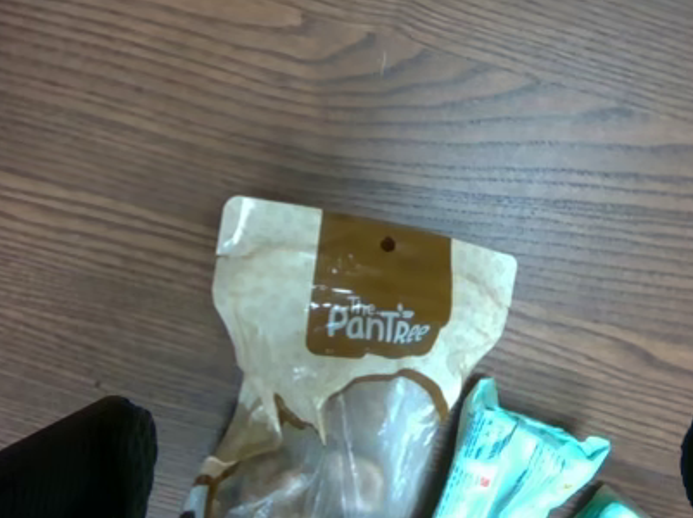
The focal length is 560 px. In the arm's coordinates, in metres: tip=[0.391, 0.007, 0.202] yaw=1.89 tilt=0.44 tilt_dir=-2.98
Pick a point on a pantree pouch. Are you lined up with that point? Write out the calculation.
Pantree pouch: at (363, 303)
Going straight down, the gripper lands at: (383, 300)
Gap right in the image ≈ -0.009 m
Gap up in the image ≈ -0.001 m
Image right, in the arm's axes = (cos(yaw), sin(yaw)) = (cos(1.89), sin(1.89)) = (-0.314, 0.949)
Image up, in the arm's axes = (-sin(yaw), cos(yaw)) = (-0.949, -0.314)
Move = gap right × image right + gap up × image up = -0.009 × (-0.314, 0.949) + (-0.001) × (-0.949, -0.314) = (0.004, -0.008) m
Target = tip + move = (0.391, 0.007) + (0.004, -0.008) = (0.395, -0.001) m
Distance to move = √(0.004² + (-0.008)²) = 0.009 m
Lined up (within 0.02 m)? 0.009 < 0.02, so yes
